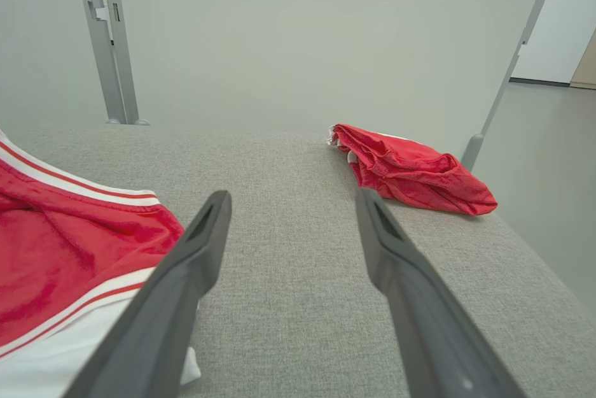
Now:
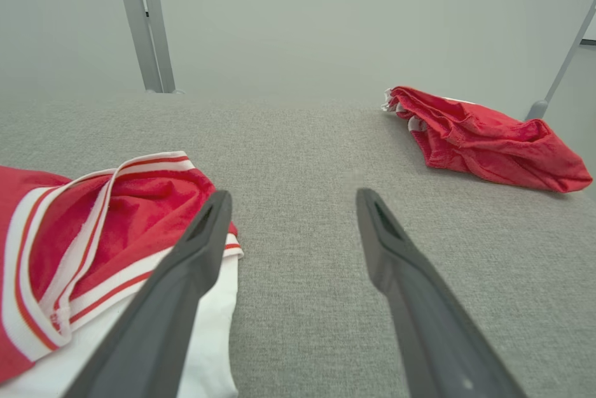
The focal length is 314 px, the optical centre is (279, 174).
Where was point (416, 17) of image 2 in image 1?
[364, 60]
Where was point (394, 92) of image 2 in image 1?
[335, 129]
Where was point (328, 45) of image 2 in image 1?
[286, 82]
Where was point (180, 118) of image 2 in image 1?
[140, 149]
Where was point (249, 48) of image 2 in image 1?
[212, 83]
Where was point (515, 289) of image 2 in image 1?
hidden
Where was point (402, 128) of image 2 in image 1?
[342, 160]
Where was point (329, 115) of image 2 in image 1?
[279, 148]
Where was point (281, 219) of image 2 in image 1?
[227, 241]
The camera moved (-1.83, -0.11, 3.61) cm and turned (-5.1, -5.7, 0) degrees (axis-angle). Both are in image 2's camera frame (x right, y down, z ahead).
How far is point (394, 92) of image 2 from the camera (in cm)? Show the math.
In image 1: (335, 129)
Lens distortion: small
Without the rotation = (335, 129) rotated by (5.1, 5.7, 0) degrees = (369, 99)
Parallax in x = 369 - 394 = -25 px
Pixels from centre = 369 - 279 = 90 px
Depth = (focal length * move right - pixels from centre * move ahead) / parallax = (314 * (-1.83) - 90 * 3.61) / (-25) = (-574.62 - 324.9) / (-25) = -899.52 / (-25) = 36.0 cm
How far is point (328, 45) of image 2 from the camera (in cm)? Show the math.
In image 1: (286, 82)
Lens distortion: small
Without the rotation = (286, 82) rotated by (5.1, 5.7, 0) degrees = (318, 50)
Parallax in x = 318 - 328 = -10 px
Pixels from centre = 318 - 279 = 39 px
Depth = (focal length * move right - pixels from centre * move ahead) / parallax = (314 * (-1.83) - 39 * 3.61) / (-10) = (-574.62 - 140.79) / (-10) = -715.41 / (-10) = 71.5 cm
